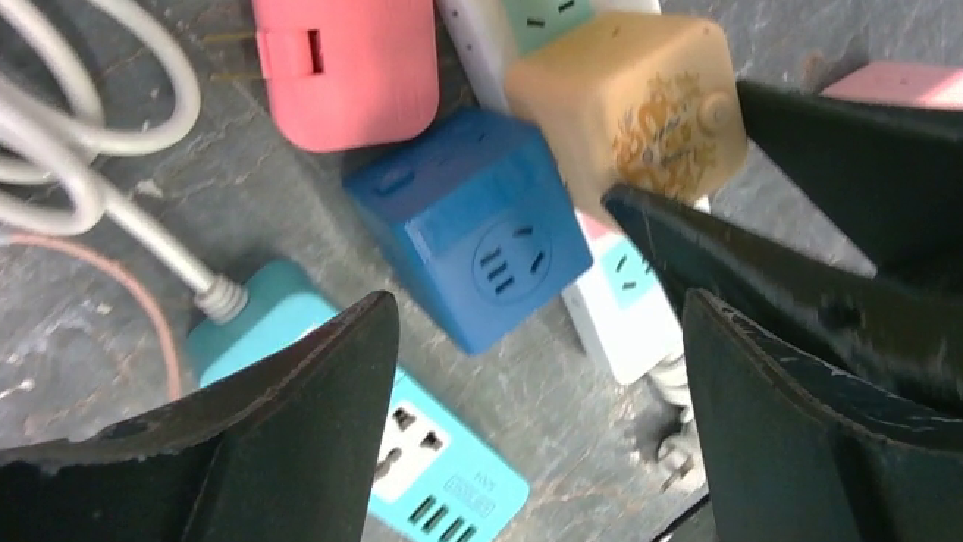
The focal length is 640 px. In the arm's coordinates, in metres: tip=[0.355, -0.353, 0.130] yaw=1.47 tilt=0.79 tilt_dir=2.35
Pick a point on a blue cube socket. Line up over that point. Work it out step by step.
Blue cube socket: at (471, 223)
Where the gripper would land: (436, 239)
Error right in the image ≈ 0.012 m
Error up in the image ≈ 0.003 m
Image right, in the arm's axes = (cos(yaw), sin(yaw)) = (cos(1.47), sin(1.47)) = (0.101, 0.995)
Image up, in the arm's axes = (-sin(yaw), cos(yaw)) = (-0.995, 0.101)
Move = error right × image right + error up × image up = 0.012 × (0.101, 0.995) + 0.003 × (-0.995, 0.101) = (-0.002, 0.012) m
New position = tip + move = (0.355, -0.353) + (-0.002, 0.012) = (0.353, -0.341) m
Length of the move = √((-0.002)² + 0.012²) = 0.012 m
Lined up before the move (within 0.02 m)? 0.012 < 0.02, so yes
